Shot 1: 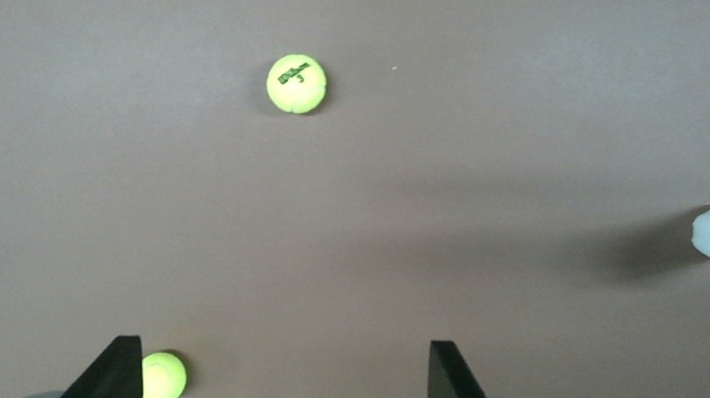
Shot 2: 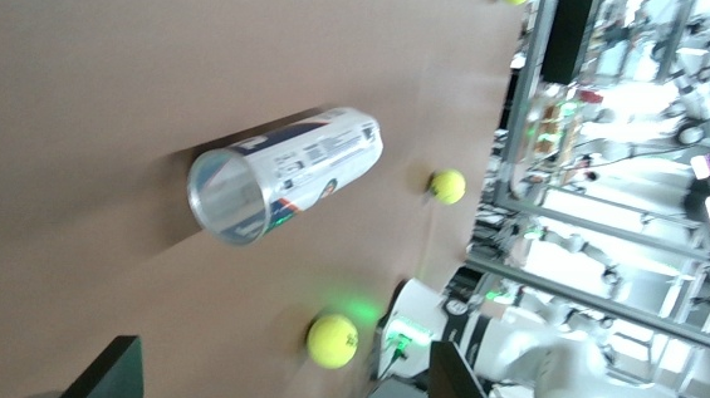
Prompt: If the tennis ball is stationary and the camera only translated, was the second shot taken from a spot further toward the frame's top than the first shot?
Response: yes

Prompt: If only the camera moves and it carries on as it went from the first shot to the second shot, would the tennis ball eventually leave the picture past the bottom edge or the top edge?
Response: the bottom edge

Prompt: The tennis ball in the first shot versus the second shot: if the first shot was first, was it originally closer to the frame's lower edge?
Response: no

